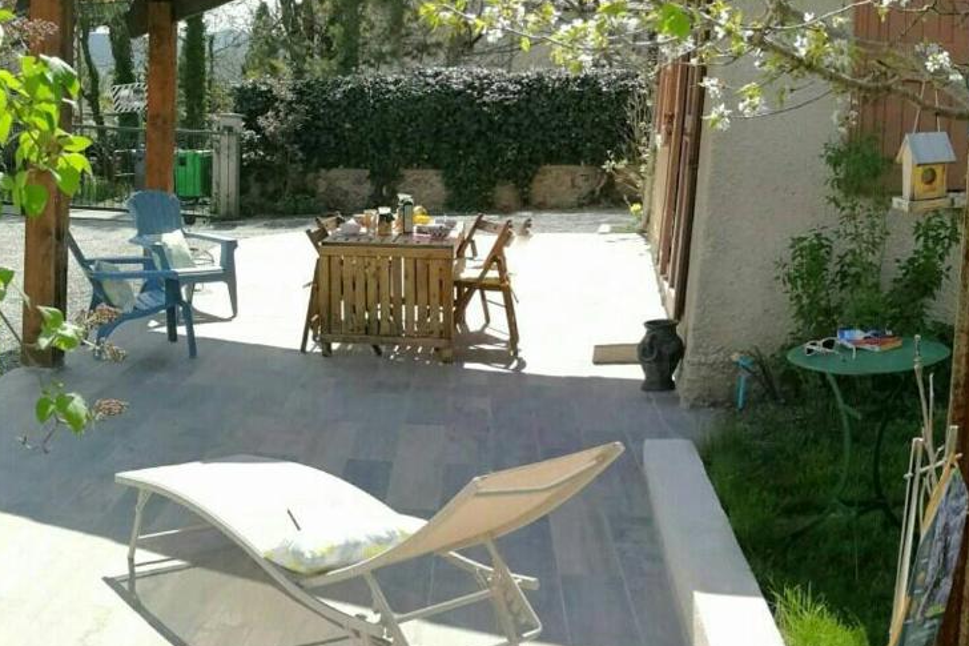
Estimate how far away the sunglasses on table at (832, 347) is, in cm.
491.0
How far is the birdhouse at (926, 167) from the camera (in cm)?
451.6
